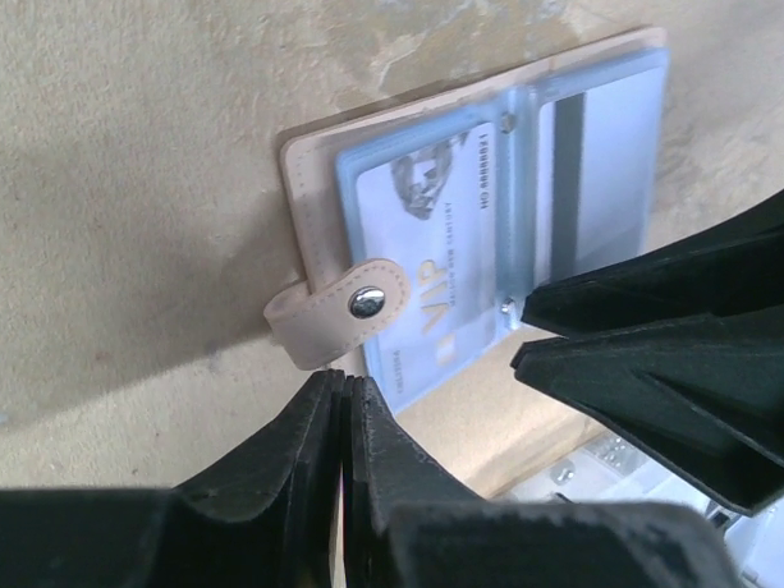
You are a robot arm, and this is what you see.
**Would at least one of these be false in the camera view: 'the striped card at (608, 150) is left of the gripper', 'the gripper is right of the striped card at (608, 150)'?**
Yes.

**I want to add a text label beside the striped card at (608, 150) on its side away from the gripper. Should it go to the right or left of the striped card at (608, 150)?**
Right.

**In OpenGL-style texture coordinates with v = 0 at the bottom of the image, which has the greater v, the VIP card at (423, 251) or the striped card at (608, 150)?**
The striped card.

